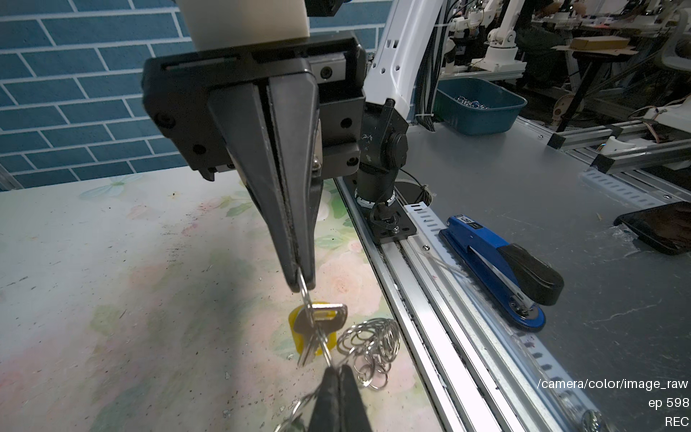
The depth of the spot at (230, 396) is 229 millimeters.
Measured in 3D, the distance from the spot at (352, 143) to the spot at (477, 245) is 248 millimeters.
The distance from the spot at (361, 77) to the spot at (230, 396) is 265 millimeters.
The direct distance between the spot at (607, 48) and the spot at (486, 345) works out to 2903 millimeters.
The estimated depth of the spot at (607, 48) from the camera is 1871 millimeters.
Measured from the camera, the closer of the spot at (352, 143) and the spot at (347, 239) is the spot at (352, 143).
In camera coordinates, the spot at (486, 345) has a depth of 255 millimeters.
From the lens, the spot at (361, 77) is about 111 millimeters away.
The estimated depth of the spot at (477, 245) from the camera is 305 millimeters.
